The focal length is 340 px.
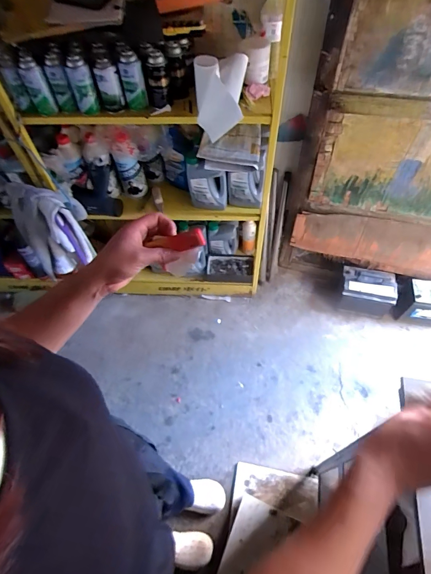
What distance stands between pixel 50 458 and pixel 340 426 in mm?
1435

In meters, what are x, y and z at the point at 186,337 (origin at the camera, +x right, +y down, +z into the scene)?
(-0.145, 0.252, 1.678)

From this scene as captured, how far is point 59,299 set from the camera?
451mm

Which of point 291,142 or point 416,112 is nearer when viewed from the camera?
point 416,112

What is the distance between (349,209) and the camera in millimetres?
1455

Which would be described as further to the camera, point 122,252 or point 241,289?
point 241,289

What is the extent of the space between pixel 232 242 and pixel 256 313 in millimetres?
392

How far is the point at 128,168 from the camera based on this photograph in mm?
1244

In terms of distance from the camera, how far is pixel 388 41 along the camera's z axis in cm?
97.6

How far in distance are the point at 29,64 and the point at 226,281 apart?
1.135 m

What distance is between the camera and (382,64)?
1018 mm

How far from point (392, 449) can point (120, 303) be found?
5.277ft

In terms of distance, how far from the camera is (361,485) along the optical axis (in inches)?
13.05

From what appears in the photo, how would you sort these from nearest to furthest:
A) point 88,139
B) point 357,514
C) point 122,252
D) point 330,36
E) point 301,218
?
point 357,514 → point 122,252 → point 330,36 → point 88,139 → point 301,218

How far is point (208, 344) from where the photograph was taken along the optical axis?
65.22 inches

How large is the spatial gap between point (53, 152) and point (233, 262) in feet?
3.038

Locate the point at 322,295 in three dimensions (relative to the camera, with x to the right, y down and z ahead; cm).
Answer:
(57.5, 4.6, 180.0)

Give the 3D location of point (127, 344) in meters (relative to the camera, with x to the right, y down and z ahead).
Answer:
(-0.446, 0.287, 1.690)

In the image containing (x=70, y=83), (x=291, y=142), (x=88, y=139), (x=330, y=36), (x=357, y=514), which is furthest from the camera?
(x=291, y=142)

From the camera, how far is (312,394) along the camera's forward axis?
1.509 metres

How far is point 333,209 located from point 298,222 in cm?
16.4

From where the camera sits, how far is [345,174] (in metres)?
1.340

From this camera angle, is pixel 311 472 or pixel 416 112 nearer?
pixel 416 112
